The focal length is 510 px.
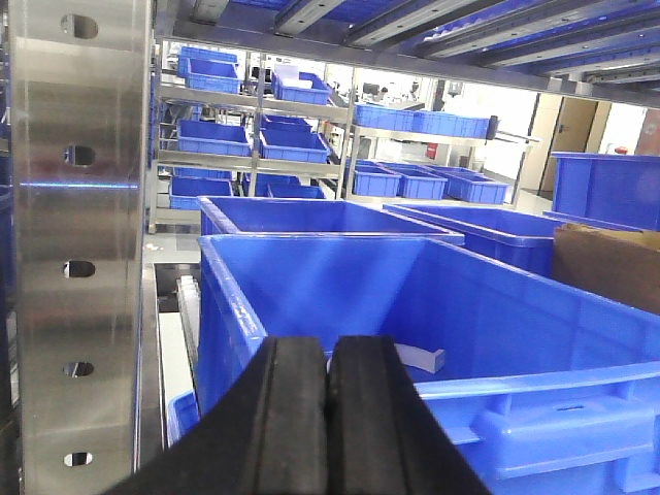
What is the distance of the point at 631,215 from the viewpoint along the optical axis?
1.097 metres

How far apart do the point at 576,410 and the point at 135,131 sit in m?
0.270

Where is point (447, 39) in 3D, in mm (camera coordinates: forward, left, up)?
(1015, -252, 364)

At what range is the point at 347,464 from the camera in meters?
0.075

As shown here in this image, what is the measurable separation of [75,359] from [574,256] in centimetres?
70.0

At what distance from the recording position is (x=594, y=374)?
0.914 feet

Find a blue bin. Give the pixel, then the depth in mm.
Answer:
[310,299], 682 mm

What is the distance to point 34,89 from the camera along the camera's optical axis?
0.639 ft

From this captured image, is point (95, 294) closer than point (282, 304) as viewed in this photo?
Yes

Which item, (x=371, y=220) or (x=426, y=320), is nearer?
(x=426, y=320)

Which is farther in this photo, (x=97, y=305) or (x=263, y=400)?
(x=97, y=305)

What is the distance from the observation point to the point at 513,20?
0.836 metres

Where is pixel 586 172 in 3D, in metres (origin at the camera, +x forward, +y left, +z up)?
(1.222, -0.632, 0.122)

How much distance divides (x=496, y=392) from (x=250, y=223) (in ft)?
2.862

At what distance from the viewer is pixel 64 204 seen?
212 mm

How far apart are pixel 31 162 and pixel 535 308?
44.7 cm

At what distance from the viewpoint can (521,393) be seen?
27.2cm

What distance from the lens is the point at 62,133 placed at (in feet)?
0.667
